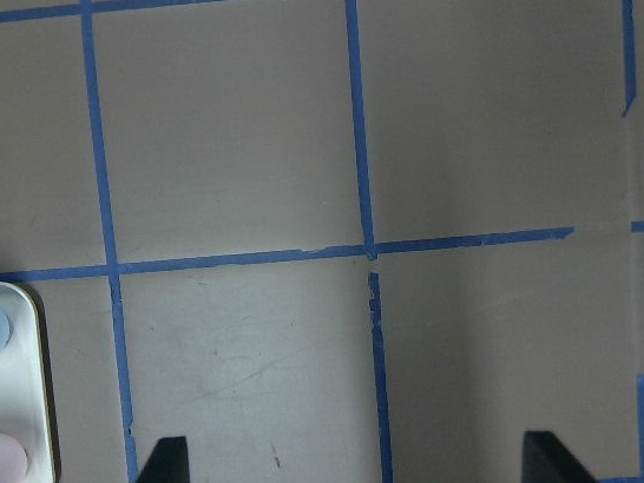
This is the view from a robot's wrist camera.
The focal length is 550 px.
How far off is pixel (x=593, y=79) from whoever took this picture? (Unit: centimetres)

Approximately 49.5 cm

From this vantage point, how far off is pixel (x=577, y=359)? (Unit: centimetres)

Approximately 51.3 cm

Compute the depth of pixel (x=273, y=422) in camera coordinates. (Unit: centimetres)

Approximately 52.1 cm

